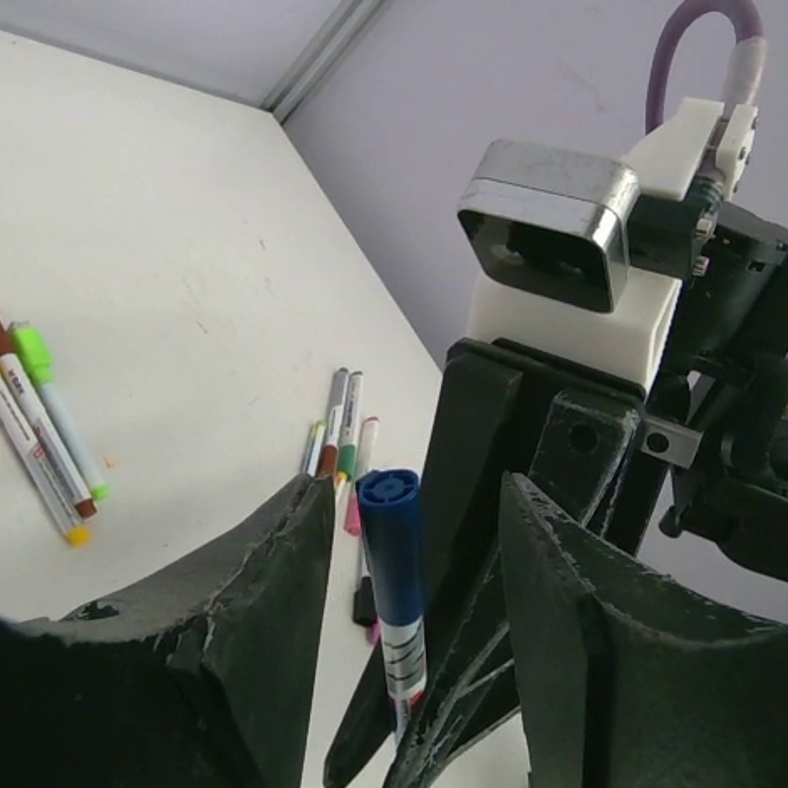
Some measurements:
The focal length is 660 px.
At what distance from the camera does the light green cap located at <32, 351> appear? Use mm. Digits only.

363

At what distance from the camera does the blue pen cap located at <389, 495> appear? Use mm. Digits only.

124

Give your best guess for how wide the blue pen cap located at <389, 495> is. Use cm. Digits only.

1.1

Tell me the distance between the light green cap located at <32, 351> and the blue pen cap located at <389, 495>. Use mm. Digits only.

320

